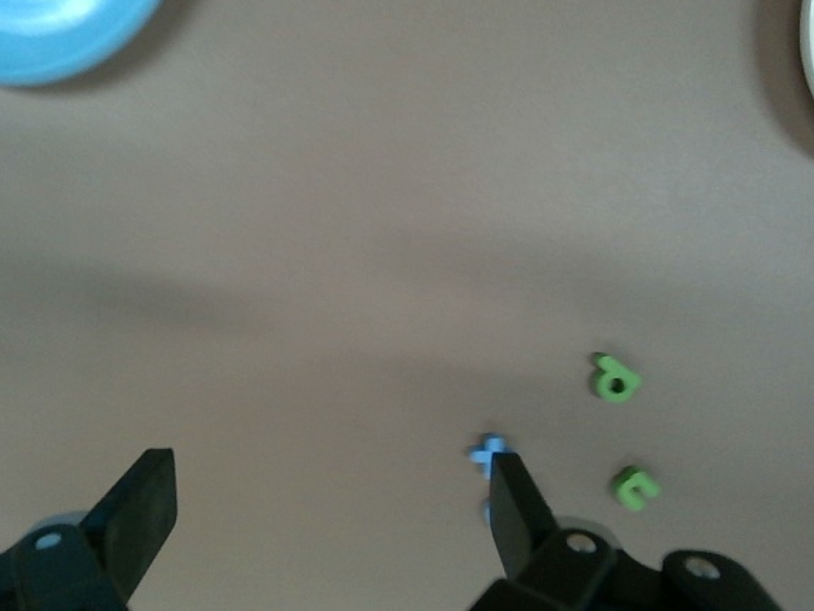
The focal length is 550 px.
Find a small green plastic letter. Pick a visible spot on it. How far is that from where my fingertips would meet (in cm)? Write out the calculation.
Where the fingertips would meet: pixel (332, 484), depth ~ 16.4 cm
Small green plastic letter: pixel (615, 382), depth ~ 36.4 cm
Ahead = object depth - fingertip depth = 36.4 - 16.4 = 20.0 cm
Right of the fingertips ~ 17.6 cm
Down from the fingertips ~ 0.9 cm
Total distance = sqrt(ahead**2 + right**2 + down**2) = sqrt(20.0**2 + 17.6**2 + 0.9**2) = 26.7 cm
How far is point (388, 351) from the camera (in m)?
0.35
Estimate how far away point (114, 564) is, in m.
0.12
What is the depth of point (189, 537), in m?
0.38
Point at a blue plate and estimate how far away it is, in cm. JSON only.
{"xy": [10, 6], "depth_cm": 29.9}
